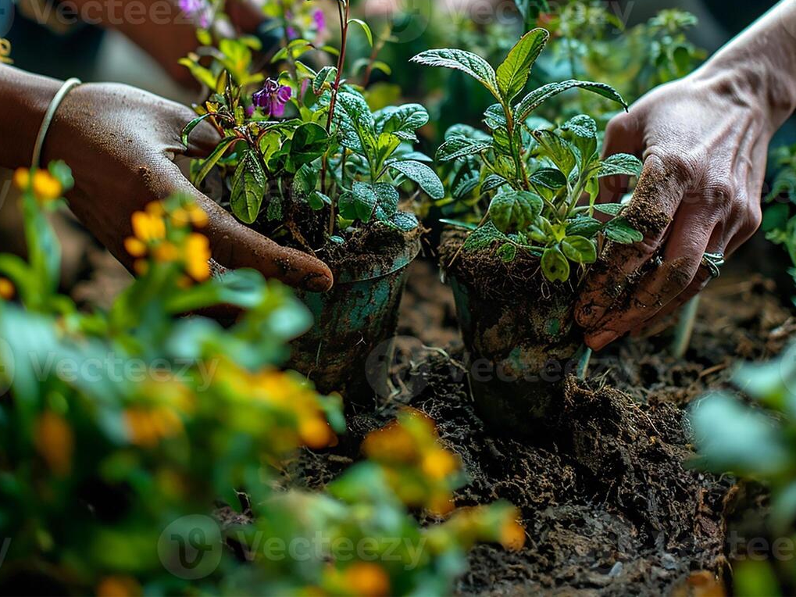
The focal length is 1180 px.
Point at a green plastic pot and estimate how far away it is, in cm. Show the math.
Location: (518, 352)
Edges: (465, 255), (540, 438)
Size in pixels = √((540 − 465)² + (438 − 255)²) = 198 px
True size ≈ 10.9 cm
Depth = focal length × true size ÷ size in pixels = 1180 × 10.9 ÷ 198 = 65.0 cm
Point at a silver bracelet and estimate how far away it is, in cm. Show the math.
Location: (49, 119)
Edges: (30, 167), (69, 79)
Size in pixels = √((69 − 30)² + (167 − 79)²) = 96 px
True size ≈ 5.5 cm
Depth = focal length × true size ÷ size in pixels = 1180 × 5.5 ÷ 96 = 67.6 cm
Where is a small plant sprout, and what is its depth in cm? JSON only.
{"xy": [312, 128], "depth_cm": 60.2}
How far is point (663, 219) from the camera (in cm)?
61.7
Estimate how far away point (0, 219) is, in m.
1.007
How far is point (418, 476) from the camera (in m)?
0.454
